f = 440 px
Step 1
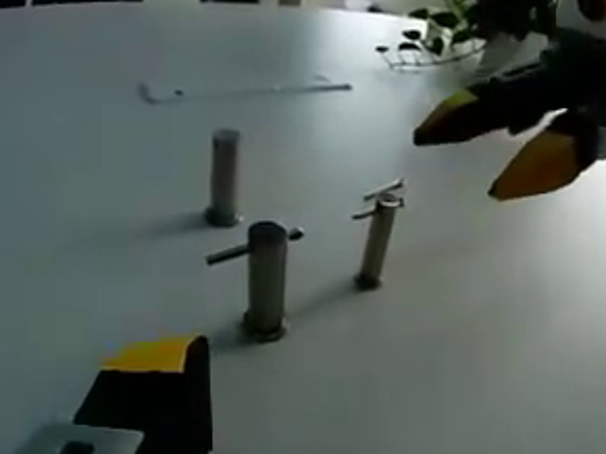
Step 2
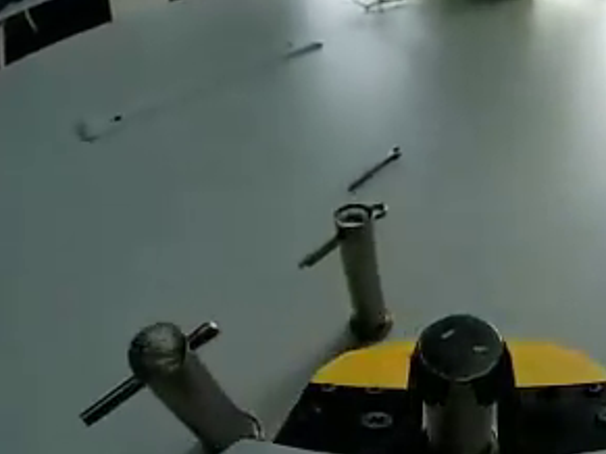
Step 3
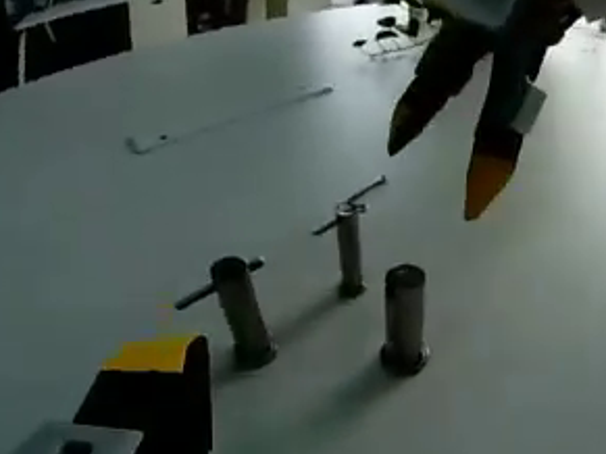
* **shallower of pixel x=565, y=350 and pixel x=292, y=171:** pixel x=565, y=350
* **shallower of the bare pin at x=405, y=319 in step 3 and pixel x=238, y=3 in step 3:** bare pin at x=405, y=319 in step 3
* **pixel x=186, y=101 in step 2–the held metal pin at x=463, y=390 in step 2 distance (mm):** 392
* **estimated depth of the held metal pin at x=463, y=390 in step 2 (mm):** 91
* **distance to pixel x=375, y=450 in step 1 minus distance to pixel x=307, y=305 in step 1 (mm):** -76
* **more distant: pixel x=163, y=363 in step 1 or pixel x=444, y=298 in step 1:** pixel x=444, y=298 in step 1
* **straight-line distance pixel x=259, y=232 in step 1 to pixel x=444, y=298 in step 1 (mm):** 139
